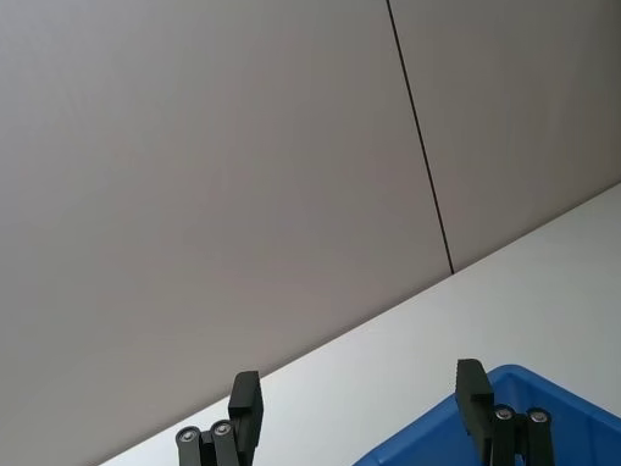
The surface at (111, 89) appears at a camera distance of 443 millimetres.
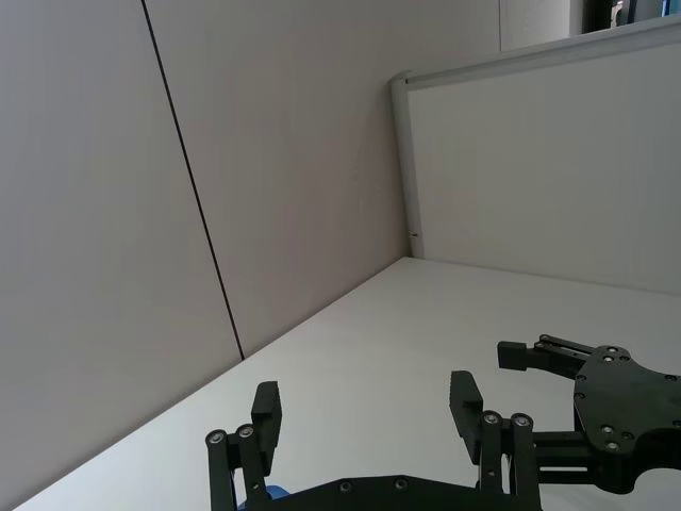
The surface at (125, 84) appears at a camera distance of 439 millimetres.
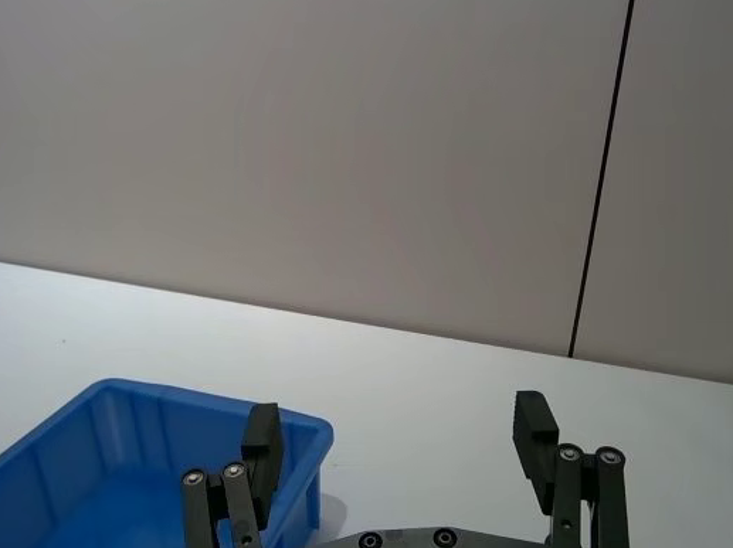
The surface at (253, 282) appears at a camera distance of 655 millimetres.
